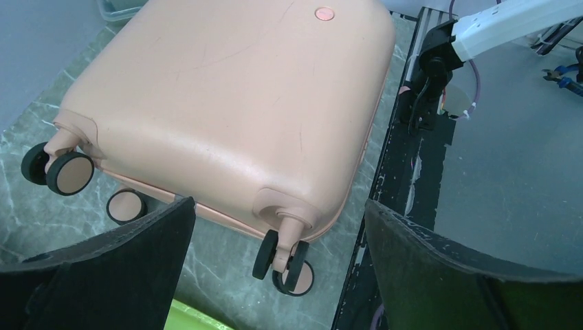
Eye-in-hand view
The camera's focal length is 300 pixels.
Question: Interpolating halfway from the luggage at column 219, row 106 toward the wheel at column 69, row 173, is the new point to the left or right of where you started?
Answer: Left

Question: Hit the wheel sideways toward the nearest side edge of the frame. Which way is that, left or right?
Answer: Left

